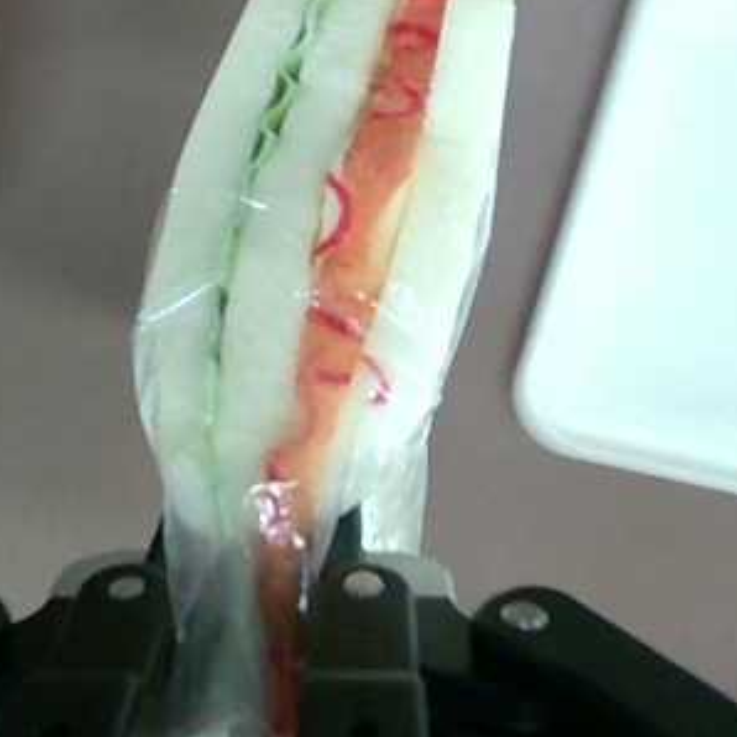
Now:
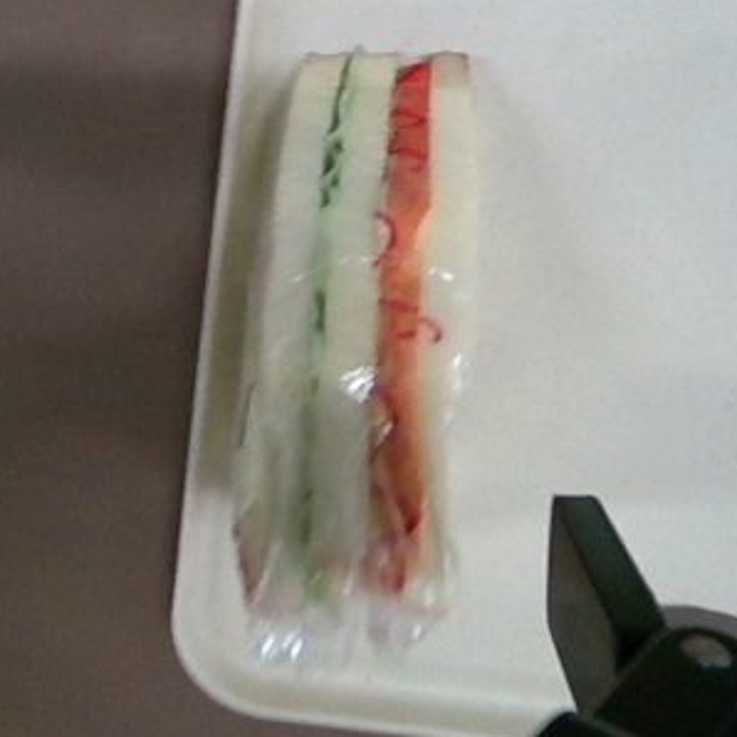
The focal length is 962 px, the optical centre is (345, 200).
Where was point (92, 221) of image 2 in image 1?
hidden
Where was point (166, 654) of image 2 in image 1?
[494, 402]
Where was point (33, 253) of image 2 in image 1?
hidden
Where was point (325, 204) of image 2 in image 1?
moved
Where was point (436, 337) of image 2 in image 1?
moved
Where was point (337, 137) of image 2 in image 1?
moved
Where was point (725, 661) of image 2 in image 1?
on the gripper
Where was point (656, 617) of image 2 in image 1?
on the gripper
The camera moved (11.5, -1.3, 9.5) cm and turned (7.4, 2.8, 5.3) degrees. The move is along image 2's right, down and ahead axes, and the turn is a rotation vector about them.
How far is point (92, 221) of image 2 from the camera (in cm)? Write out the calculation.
Same point in image 1: hidden, so can't triangulate
Depth by eye ~ 28.6 cm
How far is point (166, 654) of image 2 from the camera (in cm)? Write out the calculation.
Same point in image 1: (494, 402)
Lens distortion: small
Corrected for the turn = (494, 402) rotated by (-7.4, -2.8, -5.3) degrees = (475, 521)
Parallax in x = 475 - 166 = 309 px
Pixels from centre = 475 - 345 = 130 px
Depth = (focal length * move right - pixels from centre * move ahead) / parallax = (962 * 11.5 - 130 * 9.5) / 309 = (11063 - 1235) / 309 = 9828 / 309 = 31.8 cm
